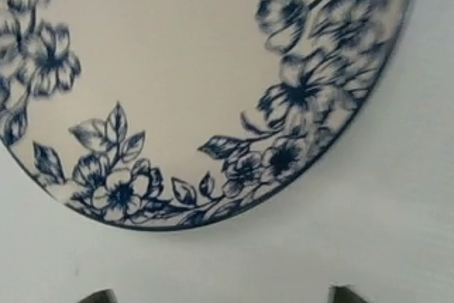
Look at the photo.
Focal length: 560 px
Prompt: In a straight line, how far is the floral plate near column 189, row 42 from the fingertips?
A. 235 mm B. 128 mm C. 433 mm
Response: B. 128 mm

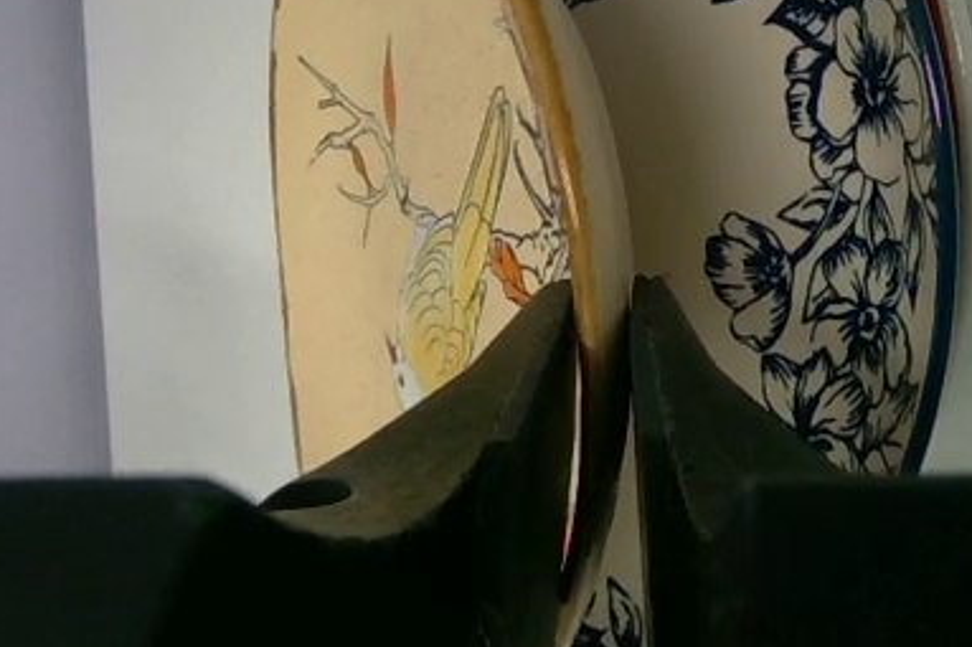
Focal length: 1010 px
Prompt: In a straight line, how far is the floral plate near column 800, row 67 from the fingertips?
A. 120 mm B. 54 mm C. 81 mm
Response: B. 54 mm

